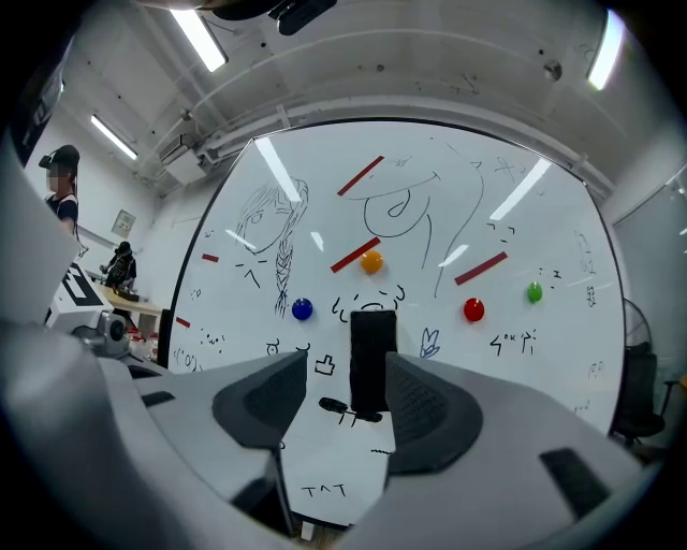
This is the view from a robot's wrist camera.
The surface at (x=470, y=329) is less than 0.3 metres from camera, true?
[A] No
[B] Yes
Answer: B
The black rectangular eraser seen at (x=371, y=361) and the surface at (x=470, y=329): distance?
[A] 0.136 metres
[B] 0.062 metres
Answer: A
Please tell me the depth of the black rectangular eraser seen at (x=371, y=361) as seen from the camera.
[A] 0.274 metres
[B] 0.155 metres
Answer: B
Report the point-to-point distance between the surface at (x=239, y=303) and the surface at (x=272, y=349).
[A] 0.065 metres
[B] 0.096 metres
Answer: B
